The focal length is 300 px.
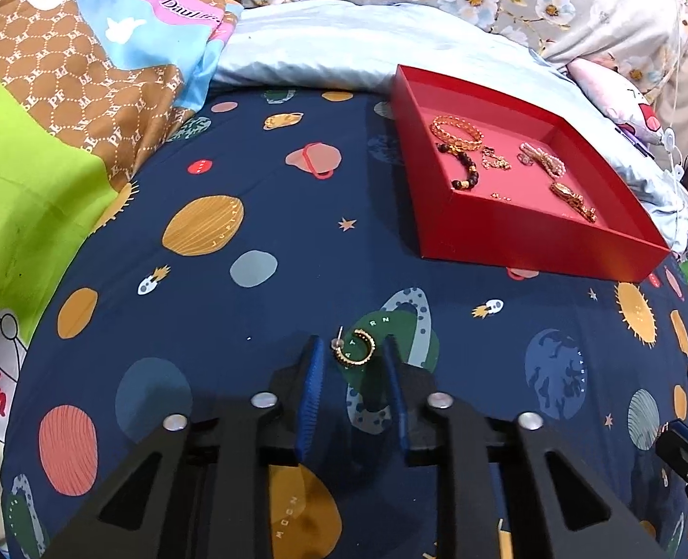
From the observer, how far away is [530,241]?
0.476 feet

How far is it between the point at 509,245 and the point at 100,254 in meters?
0.246

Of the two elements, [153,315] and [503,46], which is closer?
[153,315]

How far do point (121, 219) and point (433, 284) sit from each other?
0.205 m

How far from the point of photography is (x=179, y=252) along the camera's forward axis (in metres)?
0.149

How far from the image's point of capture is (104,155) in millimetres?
158

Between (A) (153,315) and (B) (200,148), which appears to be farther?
(B) (200,148)

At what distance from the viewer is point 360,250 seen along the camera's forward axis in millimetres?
163

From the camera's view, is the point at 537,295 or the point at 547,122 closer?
the point at 537,295

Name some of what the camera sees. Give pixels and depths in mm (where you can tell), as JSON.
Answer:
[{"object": "gold chain bracelet", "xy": [456, 130]}, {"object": "sheet", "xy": [273, 222], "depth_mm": 169}, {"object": "gold hoop", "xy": [356, 347]}, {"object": "dark bead bracelet", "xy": [465, 169]}]

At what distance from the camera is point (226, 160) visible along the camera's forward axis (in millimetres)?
204

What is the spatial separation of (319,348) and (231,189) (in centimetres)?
12.8

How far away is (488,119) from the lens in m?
0.296

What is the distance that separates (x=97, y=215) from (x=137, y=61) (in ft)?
0.610

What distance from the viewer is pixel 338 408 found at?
0.374ft

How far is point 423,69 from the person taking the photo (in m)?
0.261

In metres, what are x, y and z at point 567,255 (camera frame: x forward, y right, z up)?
(0.154, 0.144, 0.013)

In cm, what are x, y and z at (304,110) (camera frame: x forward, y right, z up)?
(26.4, -4.1, 16.7)
